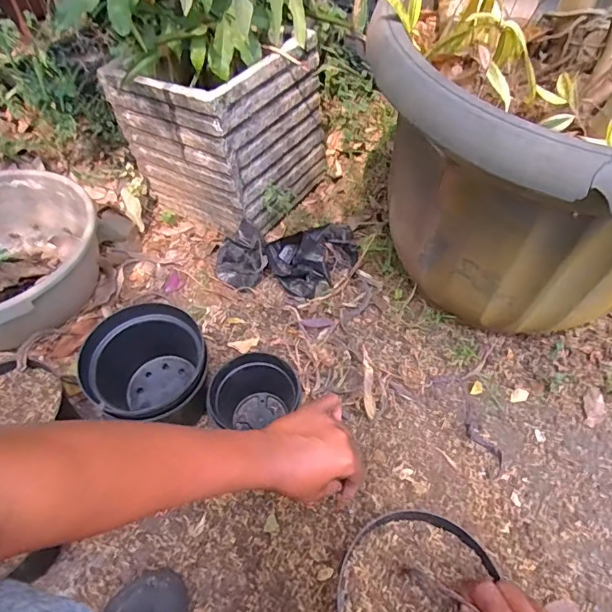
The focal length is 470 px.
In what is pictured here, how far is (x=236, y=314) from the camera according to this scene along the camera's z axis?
915 millimetres

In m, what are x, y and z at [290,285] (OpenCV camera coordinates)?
(-0.031, -0.040, 0.919)

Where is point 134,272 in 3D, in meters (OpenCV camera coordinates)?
(-0.353, -0.068, 0.960)

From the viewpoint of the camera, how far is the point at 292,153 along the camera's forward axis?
1.01 meters

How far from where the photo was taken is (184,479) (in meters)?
0.35

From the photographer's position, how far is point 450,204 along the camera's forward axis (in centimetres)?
64.6

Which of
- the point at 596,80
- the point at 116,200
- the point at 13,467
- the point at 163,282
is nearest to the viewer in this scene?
the point at 13,467

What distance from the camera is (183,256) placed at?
100.7 centimetres

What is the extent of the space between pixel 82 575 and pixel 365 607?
1.357 ft

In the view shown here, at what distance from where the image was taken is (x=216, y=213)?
1009 millimetres

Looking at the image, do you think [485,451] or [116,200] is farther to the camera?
[116,200]

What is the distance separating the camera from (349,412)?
0.76 m

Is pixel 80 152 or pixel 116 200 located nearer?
pixel 116 200

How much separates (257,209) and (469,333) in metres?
0.50

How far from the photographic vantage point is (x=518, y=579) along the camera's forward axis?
625mm

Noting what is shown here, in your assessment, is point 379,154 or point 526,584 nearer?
point 526,584

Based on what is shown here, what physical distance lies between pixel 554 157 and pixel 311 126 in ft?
2.17

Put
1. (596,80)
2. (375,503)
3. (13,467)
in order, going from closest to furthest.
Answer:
(13,467) < (375,503) < (596,80)

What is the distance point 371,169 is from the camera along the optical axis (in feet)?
3.88

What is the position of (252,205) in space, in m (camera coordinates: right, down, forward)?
(-0.110, -0.209, 0.967)

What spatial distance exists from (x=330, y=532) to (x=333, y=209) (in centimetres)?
73.0

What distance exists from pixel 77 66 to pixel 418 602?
1313 mm

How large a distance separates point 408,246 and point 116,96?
0.64 m
